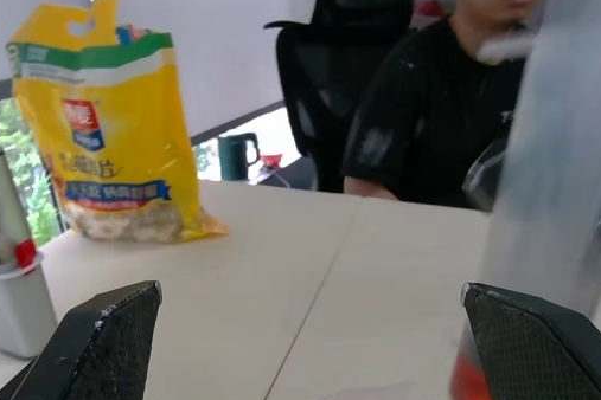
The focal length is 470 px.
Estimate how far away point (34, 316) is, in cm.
41.9
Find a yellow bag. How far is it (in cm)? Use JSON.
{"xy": [98, 102], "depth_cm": 50.4}
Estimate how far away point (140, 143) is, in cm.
53.9
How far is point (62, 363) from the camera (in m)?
0.07
